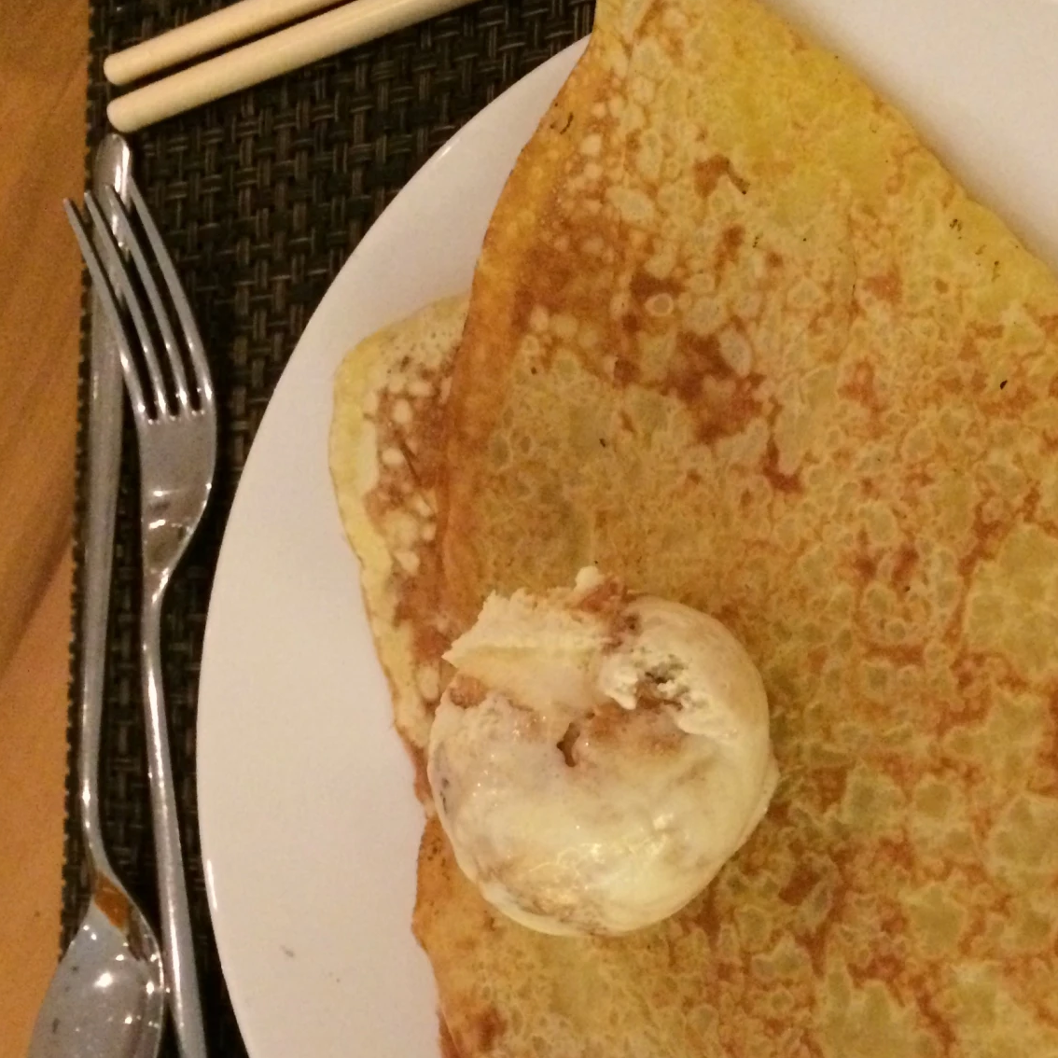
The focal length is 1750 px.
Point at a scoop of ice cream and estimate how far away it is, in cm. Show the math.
Position in the image: (596, 753)
Edge pixels: (547, 931), (642, 600)
Size in pixels = sqrt((642 - 547)**2 + (931 - 600)**2) = 344 px
True size ~ 4.8 cm
Depth = focal length * true size / size in pixels = 1750 * 4.8 / 344 = 24.4 cm
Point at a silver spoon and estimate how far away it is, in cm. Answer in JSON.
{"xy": [111, 938], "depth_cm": 32.5}
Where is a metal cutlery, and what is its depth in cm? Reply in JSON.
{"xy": [166, 536], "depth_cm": 32.1}
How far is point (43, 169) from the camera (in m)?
0.361
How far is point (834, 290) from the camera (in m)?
0.246
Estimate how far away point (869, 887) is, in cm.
24.3
